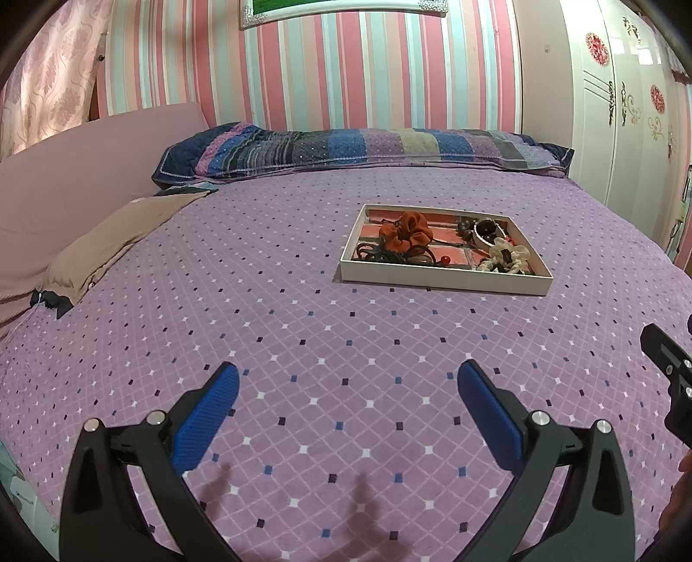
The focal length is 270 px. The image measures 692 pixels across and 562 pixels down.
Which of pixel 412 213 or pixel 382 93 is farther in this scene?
pixel 382 93

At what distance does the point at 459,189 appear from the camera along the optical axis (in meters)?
0.769

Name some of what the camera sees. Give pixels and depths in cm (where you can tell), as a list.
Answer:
- shallow white tray [446,277]: 35.7 cm
- cream scrunchie [506,255]: 36.5 cm
- orange scrunchie [405,236]: 46.4 cm
- purple bedspread [303,346]: 29.7 cm
- dark beaded bracelet [485,227]

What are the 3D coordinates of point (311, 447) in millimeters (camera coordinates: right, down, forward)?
(-31, 141, 197)

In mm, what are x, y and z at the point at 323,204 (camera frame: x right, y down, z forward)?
(-62, -214, 696)

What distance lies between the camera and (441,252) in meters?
0.450

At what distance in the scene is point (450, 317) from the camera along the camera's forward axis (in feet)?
1.048

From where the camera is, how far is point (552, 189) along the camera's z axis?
2.761 feet

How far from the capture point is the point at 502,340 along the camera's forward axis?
276mm

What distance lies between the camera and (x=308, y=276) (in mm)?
417

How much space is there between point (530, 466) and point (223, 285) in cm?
44.4

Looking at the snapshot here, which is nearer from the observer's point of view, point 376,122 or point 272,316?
point 272,316

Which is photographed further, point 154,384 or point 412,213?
point 412,213

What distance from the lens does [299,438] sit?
204mm

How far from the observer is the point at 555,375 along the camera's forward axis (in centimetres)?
21.9

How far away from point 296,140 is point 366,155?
1.236 ft

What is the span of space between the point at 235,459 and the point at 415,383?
0.186 metres

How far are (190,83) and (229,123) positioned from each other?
585mm
